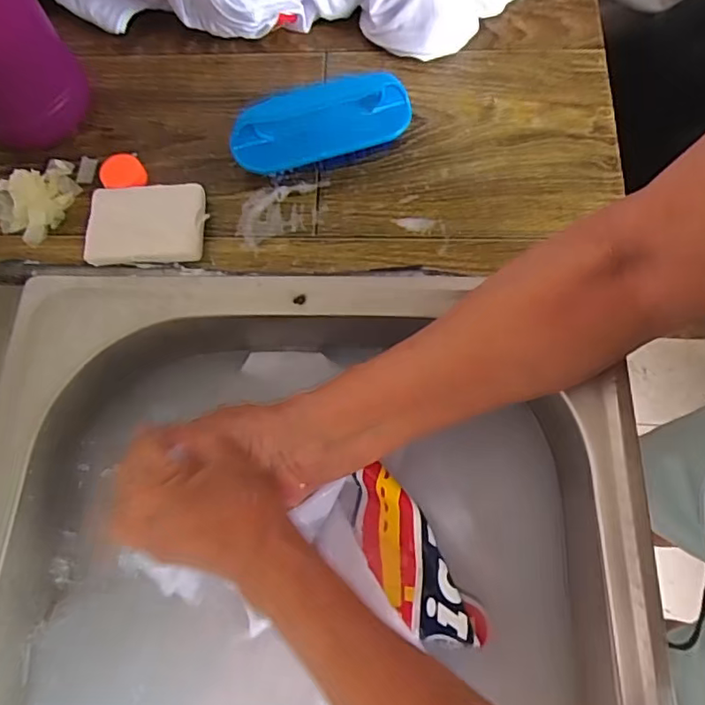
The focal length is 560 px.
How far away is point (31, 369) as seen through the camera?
0.37 m

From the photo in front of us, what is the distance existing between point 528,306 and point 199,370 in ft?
0.81

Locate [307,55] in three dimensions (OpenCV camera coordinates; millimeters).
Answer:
(-37, -245, 459)

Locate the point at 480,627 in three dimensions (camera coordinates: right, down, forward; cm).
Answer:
(8.0, 17.2, 34.9)

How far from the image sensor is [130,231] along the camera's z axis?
38.2 cm

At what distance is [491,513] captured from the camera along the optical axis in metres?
0.38

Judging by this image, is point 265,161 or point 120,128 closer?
point 265,161

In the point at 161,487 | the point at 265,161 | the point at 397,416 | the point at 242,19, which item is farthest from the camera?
the point at 242,19

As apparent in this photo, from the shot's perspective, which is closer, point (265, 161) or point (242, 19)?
point (265, 161)

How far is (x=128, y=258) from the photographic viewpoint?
382 millimetres

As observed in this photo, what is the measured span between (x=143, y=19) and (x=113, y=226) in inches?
8.22

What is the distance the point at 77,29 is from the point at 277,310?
320 mm

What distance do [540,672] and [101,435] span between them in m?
0.33

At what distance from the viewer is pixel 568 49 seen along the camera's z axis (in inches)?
17.60

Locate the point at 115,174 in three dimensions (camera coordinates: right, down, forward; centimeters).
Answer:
(-17.6, -13.2, 41.3)

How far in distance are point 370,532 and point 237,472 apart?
0.11 metres

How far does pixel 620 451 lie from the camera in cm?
33.5

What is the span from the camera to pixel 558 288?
296 millimetres

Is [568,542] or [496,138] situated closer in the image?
[568,542]

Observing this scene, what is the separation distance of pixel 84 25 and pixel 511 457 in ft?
1.62

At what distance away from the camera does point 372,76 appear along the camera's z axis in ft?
1.23

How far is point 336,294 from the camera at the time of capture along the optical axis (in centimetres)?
37.8

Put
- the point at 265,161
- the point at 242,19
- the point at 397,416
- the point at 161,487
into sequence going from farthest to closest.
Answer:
the point at 242,19, the point at 265,161, the point at 397,416, the point at 161,487
